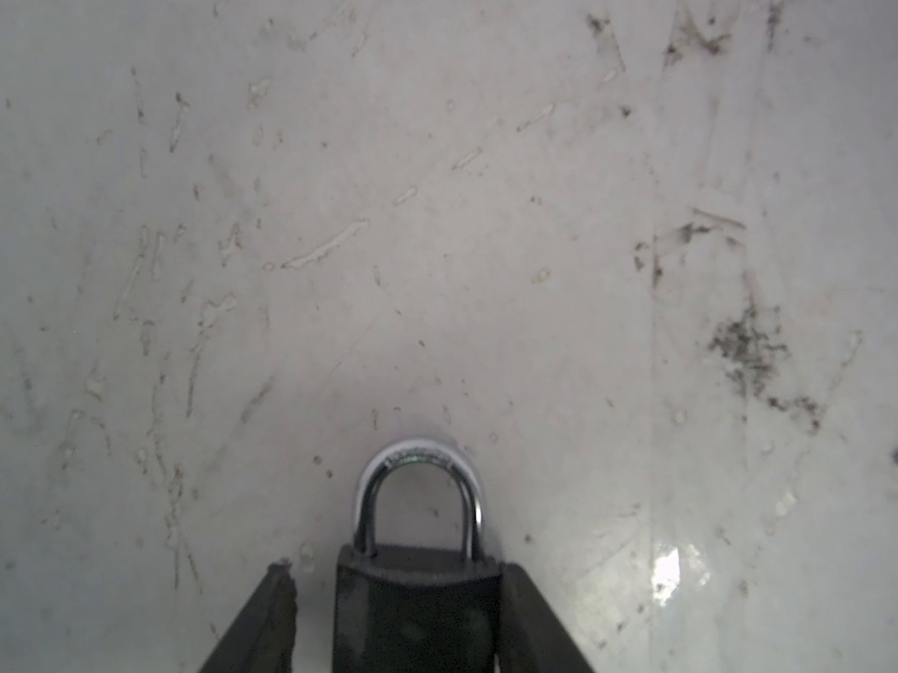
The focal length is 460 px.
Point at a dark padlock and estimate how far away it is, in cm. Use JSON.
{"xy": [417, 598], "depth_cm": 8.5}
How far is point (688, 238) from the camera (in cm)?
9.5
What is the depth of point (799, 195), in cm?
9.4
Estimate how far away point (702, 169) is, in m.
0.10
